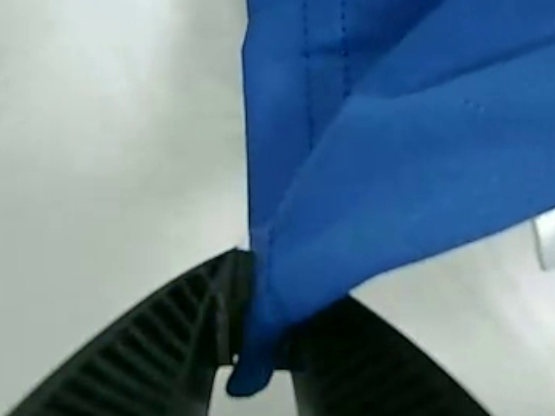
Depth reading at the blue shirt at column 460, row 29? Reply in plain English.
About 15 cm from the camera.
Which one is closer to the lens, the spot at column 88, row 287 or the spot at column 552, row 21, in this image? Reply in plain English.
Looks like the spot at column 552, row 21.
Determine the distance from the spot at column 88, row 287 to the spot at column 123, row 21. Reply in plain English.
They're about 8 cm apart.
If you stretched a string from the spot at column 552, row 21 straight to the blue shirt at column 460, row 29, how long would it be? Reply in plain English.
Roughly 2 cm in a straight line.
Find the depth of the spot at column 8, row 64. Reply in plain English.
It's 20 cm away.
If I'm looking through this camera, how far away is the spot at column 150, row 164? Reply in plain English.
Estimated at 20 cm.
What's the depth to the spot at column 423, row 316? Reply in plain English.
The depth is 19 cm.
